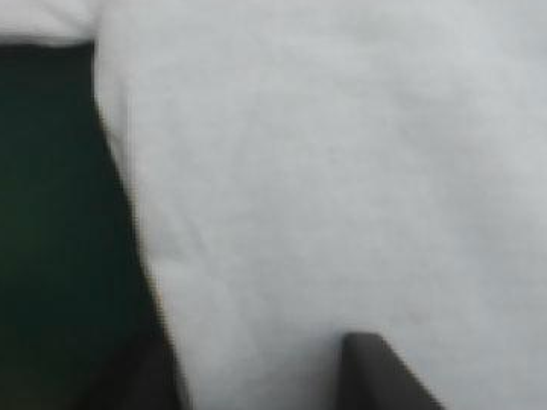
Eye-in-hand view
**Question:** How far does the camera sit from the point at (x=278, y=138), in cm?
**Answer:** roughly 12.0 cm

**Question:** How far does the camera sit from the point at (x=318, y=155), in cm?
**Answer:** roughly 12.1 cm

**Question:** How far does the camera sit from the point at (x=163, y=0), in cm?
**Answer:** roughly 11.4 cm

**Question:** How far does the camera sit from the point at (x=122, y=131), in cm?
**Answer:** roughly 11.8 cm

